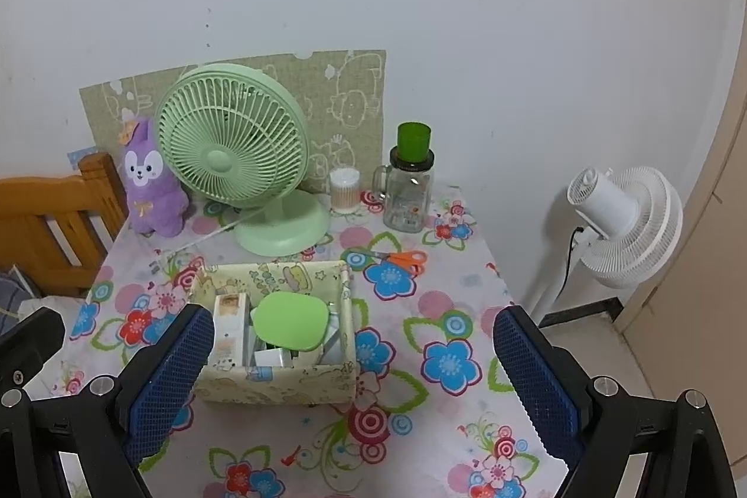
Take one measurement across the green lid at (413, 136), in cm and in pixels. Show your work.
Physical size ≈ 6.4 cm
Edge pixels: (412, 162), (414, 122)
Size in pixels = √((414 - 412)² + (162 - 122)²) = 40 px
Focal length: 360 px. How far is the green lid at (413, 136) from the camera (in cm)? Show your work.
Distance from the camera = focal length × physical size / size in pixels = 360 × 6.4 / 40 = 57.6 cm
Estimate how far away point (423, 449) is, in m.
0.342
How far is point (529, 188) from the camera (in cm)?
79.4
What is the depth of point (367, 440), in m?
0.355
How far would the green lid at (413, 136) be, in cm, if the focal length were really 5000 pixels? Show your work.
Distance from the camera = focal length × physical size / size in pixels = 5000 × 6.4 / 40 = 800.0 cm
